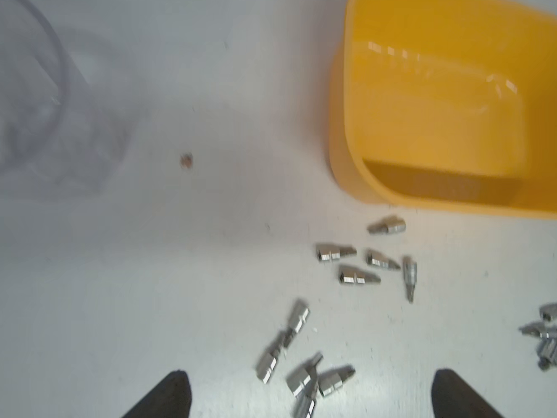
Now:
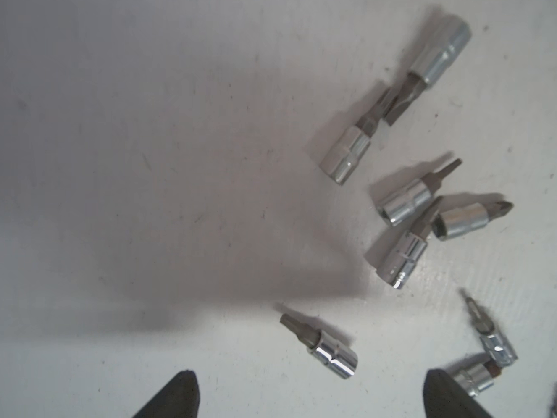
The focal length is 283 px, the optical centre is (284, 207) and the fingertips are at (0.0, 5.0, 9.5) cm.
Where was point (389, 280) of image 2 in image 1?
out of view
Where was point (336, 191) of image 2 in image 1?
[265, 387]
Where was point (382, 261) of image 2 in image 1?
[296, 415]
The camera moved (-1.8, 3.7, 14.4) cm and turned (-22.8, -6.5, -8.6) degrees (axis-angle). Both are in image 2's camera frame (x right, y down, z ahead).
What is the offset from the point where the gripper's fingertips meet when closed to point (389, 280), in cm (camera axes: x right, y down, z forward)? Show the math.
Same point in image 1: out of view, so can't triangulate
Depth by eye ≈ 11.4 cm
Right of the camera ≈ 4.2 cm
Down from the camera ≈ 2.7 cm
Offset = (right, down, depth) − fingertips = (4.2, 2.7, 11.4) − (0.0, 5.0, 9.5) = (4.2, -2.3, 1.9) cm
Is that point where the fingertips would close? no
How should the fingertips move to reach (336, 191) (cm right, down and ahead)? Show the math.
Same point in image 1: (265, 387)
Lens distortion: small, but non-square pixels can throw off triangulation
Depth by eye ≈ 10.7 cm
Right of the camera = (x − centre x) × depth ÷ focal length = (336 − 284) × 10.7 ÷ 283 = 2.0 cm
Down from the camera = (y − centre y) × depth ÷ focal length = (191 − 207) × 10.7 ÷ 283 = -0.6 cm
Offset = (right, down, depth) − fingertips = (2.0, -0.6, 10.7) − (0.0, 5.0, 9.5) = (2.0, -5.6, 1.2) cm
Is that point where the fingertips would close? no
